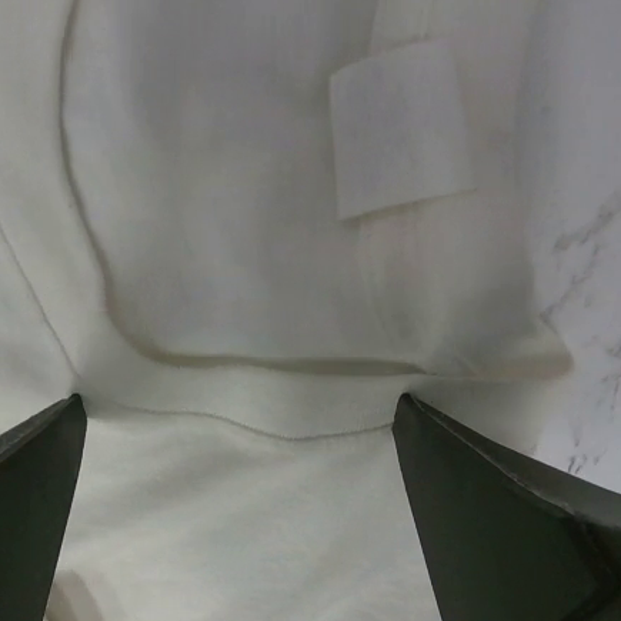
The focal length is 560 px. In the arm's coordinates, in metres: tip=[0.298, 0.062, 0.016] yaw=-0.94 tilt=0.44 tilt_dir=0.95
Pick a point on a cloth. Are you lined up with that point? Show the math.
Cloth: pixel (63, 192)
Where the gripper would land: (242, 401)
Gap right in the image ≈ -0.045 m
Gap up in the image ≈ 0.056 m
Image right, in the arm's axes = (cos(yaw), sin(yaw)) = (cos(-0.94), sin(-0.94)) = (0.590, -0.808)
Image up, in the arm's axes = (-sin(yaw), cos(yaw)) = (0.808, 0.590)
Move = gap right × image right + gap up × image up = -0.045 × (0.590, -0.808) + 0.056 × (0.808, 0.590) = (0.019, 0.069) m
New position = tip + move = (0.298, 0.062) + (0.019, 0.069) = (0.317, 0.131) m
Length of the move = √(0.019² + 0.069²) = 0.072 m
Lined up (within 0.02 m)? 0.072 ≥ 0.02, so no
